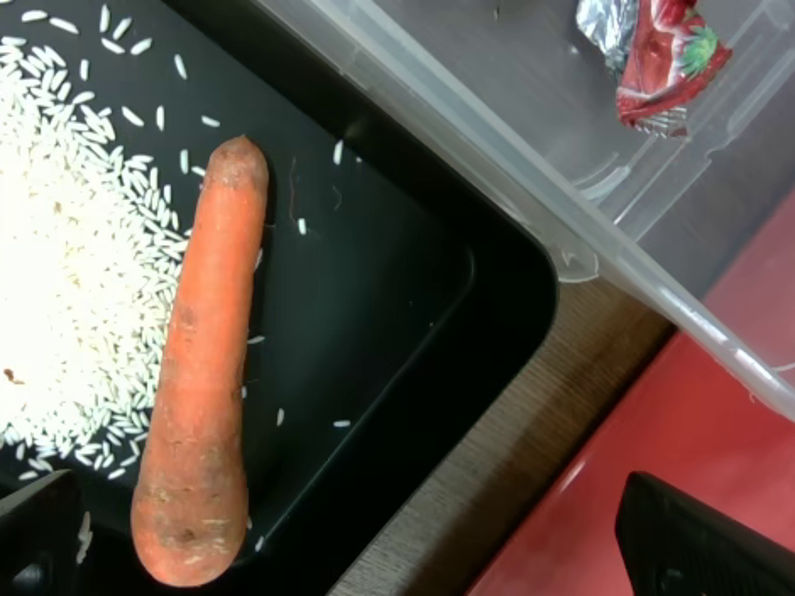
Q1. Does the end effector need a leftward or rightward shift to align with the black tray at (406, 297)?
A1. Right

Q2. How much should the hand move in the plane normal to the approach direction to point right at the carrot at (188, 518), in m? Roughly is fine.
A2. 0.05 m to the left / 0.06 m down

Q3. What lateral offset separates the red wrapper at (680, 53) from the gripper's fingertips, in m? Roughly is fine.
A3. 0.09 m to the right

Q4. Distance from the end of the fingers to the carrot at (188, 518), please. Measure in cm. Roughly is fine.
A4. 10 cm

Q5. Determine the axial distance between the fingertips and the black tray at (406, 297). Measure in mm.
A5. 108 mm

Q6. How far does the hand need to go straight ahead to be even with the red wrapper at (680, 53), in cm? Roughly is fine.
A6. 10 cm

